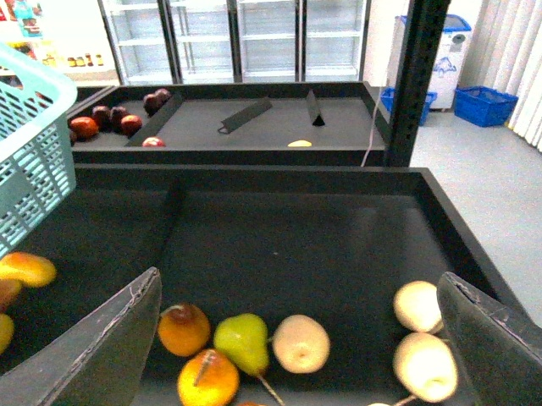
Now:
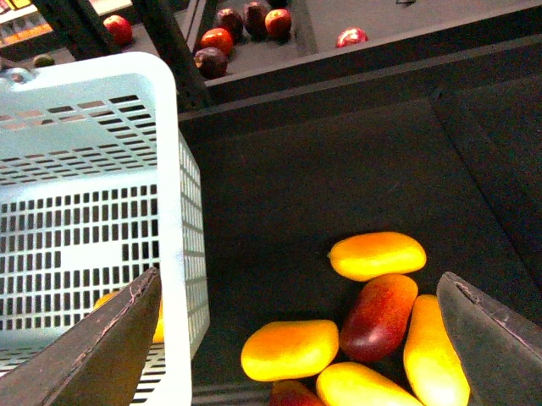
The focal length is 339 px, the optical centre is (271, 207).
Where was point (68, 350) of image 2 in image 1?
on the gripper
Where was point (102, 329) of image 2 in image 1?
on the gripper
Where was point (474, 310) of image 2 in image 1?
on the gripper
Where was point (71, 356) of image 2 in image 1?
on the gripper
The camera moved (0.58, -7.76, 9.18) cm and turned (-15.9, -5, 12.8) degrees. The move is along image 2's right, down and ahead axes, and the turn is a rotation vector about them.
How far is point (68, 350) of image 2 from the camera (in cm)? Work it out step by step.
Same point in image 1: it moves with the camera, so can't triangulate
Depth by eye ≈ 6.6 cm
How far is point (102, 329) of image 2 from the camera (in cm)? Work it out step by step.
Same point in image 1: it moves with the camera, so can't triangulate
Depth by eye ≈ 7.2 cm
